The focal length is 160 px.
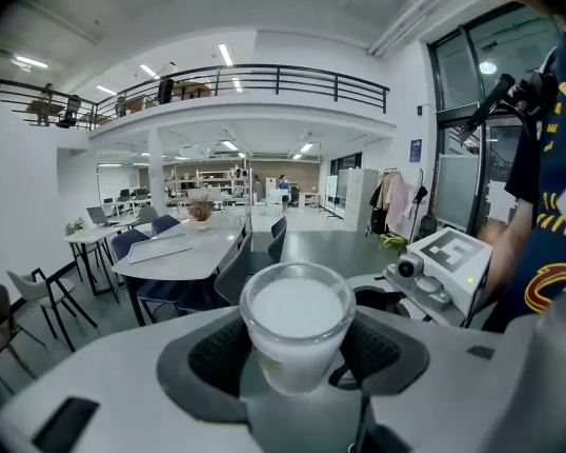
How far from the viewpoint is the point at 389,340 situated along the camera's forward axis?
0.06 m

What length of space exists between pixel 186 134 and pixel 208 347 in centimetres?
577.3

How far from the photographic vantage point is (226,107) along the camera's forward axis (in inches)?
104.79

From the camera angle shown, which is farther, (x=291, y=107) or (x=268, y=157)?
(x=268, y=157)

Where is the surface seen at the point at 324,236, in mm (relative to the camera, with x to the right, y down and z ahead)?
(993, 238, 3705)

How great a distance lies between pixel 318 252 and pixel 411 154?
2.77 meters

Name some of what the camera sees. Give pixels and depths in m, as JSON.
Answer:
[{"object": "white cup", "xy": [294, 318], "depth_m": 0.063}]

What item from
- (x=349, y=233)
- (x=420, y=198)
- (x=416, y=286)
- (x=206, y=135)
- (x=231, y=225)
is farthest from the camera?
(x=206, y=135)

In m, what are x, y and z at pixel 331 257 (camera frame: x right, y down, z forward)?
(0.843, 0.538, 2.628)

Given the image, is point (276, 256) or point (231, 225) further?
point (231, 225)

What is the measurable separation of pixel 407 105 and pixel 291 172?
472.2cm

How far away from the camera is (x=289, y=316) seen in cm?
6.4

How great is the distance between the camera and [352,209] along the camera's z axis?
4257mm

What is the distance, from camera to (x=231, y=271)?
0.75 meters

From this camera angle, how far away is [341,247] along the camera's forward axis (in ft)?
10.02

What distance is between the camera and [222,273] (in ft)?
2.33

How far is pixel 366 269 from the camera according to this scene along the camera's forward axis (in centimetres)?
217.0

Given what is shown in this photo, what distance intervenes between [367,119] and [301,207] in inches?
176.28
